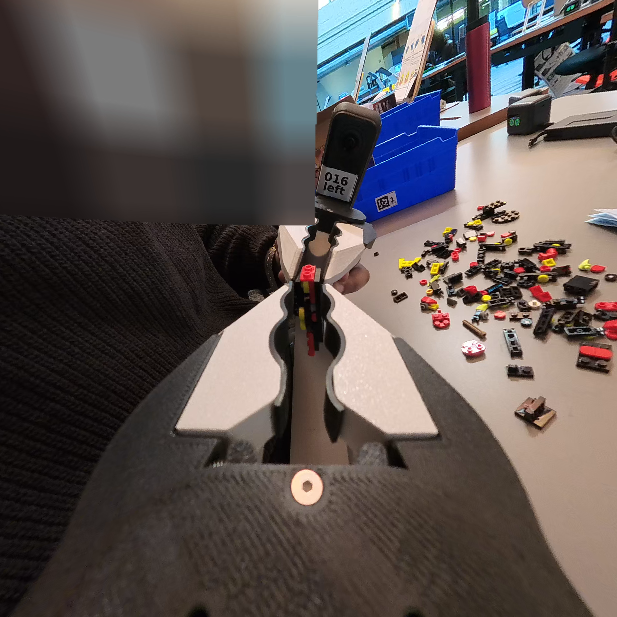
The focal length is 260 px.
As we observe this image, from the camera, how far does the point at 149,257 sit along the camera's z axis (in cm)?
21.3

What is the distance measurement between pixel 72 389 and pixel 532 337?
33.0 cm

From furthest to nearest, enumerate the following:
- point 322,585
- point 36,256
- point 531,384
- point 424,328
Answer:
1. point 424,328
2. point 531,384
3. point 36,256
4. point 322,585

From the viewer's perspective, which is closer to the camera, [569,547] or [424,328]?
[569,547]

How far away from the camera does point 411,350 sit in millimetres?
88

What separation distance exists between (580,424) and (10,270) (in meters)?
0.339

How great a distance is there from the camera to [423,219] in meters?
0.464

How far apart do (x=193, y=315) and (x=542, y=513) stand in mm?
289

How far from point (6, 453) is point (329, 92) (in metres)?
6.448

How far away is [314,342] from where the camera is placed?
0.162 metres

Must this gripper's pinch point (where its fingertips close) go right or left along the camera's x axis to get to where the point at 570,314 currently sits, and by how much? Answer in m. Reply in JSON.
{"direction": "right", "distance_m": 0.219}

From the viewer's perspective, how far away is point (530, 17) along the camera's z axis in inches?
77.75

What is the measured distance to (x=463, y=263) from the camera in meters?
0.327

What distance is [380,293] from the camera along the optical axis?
1.147 feet

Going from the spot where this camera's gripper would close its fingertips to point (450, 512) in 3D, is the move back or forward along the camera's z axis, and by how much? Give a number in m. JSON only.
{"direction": "back", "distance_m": 0.106}

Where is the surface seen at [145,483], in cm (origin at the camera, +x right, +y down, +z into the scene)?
(-3.4, 3.6, 5.4)

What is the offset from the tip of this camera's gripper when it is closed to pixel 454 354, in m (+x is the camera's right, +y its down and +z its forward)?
(0.133, 0.057, 0.082)

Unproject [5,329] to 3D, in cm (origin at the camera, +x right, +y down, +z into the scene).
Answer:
(-14.8, 1.0, 12.6)

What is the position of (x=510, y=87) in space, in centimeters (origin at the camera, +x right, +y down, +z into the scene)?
(267.6, -293.6, 343.5)

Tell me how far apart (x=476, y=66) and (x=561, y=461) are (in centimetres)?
107.7

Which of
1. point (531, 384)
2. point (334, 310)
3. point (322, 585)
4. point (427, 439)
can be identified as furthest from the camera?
point (531, 384)

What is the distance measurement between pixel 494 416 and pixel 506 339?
7.3cm

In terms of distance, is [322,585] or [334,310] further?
[334,310]

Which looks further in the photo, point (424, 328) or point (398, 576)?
point (424, 328)

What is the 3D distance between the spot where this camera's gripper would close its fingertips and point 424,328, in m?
0.175

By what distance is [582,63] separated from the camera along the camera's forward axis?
1.961 m

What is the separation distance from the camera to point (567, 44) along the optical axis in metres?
2.261
